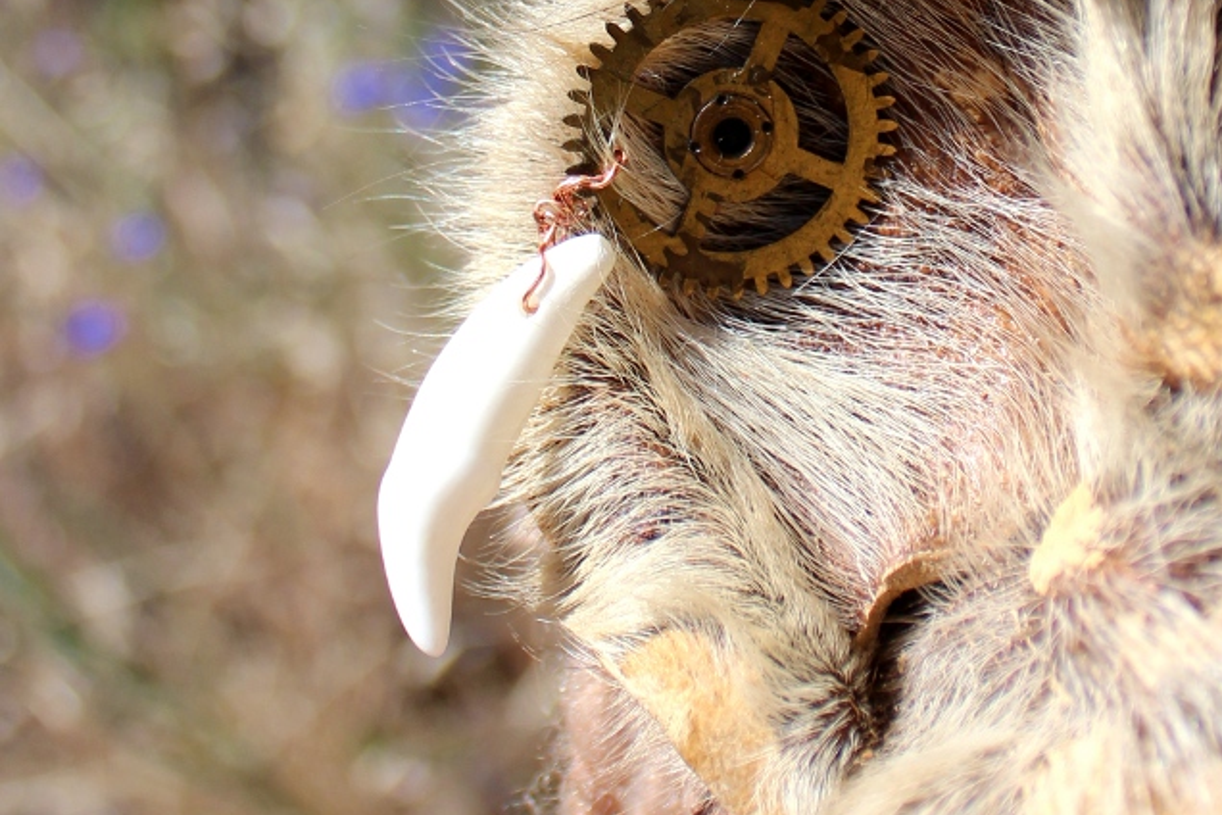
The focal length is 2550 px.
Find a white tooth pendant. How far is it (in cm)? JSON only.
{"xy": [475, 427], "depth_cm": 20.2}
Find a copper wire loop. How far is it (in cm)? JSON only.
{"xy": [563, 218], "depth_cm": 20.8}
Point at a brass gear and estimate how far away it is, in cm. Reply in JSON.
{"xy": [736, 133], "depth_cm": 21.7}
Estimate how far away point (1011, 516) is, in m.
0.209
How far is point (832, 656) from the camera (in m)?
0.210
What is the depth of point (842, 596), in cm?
21.5
